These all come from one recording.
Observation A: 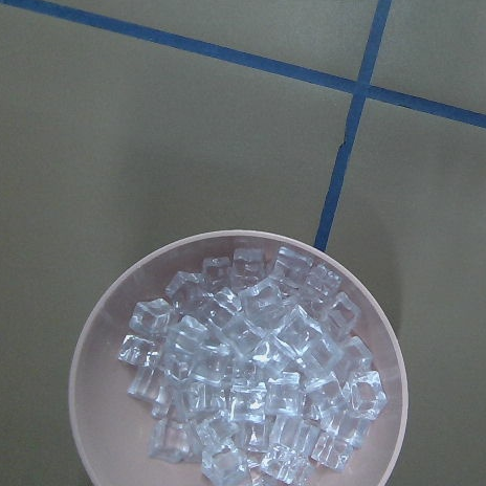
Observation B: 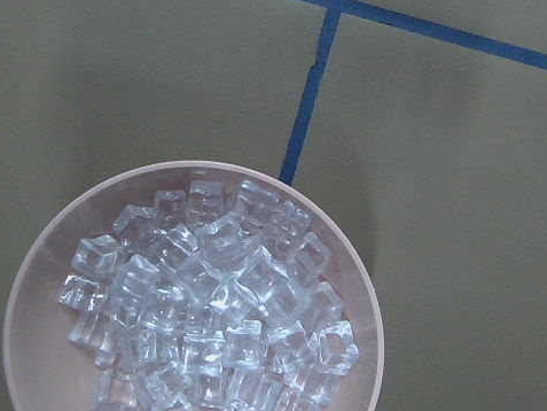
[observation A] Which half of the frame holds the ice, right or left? Right.
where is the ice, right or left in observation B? Left.
